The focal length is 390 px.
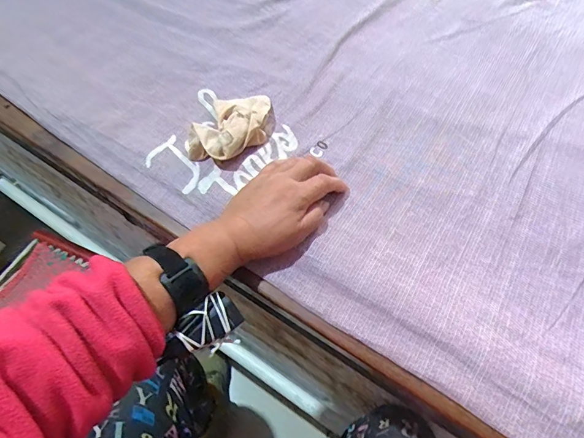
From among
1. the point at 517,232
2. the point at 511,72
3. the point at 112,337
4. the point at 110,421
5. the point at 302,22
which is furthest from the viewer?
the point at 302,22

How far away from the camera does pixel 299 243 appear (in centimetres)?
40.9

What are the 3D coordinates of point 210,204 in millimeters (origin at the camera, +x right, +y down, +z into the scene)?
(-93, -17, 452)

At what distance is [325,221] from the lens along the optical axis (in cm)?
43.4

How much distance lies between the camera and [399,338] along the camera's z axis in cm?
37.5

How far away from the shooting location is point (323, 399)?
2.668 feet

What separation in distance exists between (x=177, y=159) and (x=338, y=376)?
44.1 cm

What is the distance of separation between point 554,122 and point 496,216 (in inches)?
7.96

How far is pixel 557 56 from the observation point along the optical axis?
2.092 feet

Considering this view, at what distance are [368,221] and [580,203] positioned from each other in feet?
0.840

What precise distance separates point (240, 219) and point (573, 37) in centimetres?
67.6

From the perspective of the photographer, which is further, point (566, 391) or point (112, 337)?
point (566, 391)

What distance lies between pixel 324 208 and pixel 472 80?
0.345 m

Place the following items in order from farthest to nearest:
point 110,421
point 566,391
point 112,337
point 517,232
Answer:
point 110,421 > point 517,232 > point 566,391 > point 112,337

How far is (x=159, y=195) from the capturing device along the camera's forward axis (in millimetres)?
464

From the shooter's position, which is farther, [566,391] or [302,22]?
[302,22]

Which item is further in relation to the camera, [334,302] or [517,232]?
[517,232]

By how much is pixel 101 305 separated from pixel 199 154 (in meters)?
0.231

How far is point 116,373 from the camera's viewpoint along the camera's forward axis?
0.297 meters

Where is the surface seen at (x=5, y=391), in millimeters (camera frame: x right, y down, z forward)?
(-184, 110, 253)

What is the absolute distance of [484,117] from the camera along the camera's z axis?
1.775ft

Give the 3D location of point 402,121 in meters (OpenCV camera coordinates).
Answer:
(0.148, -0.132, 0.531)

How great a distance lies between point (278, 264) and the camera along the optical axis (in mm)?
415
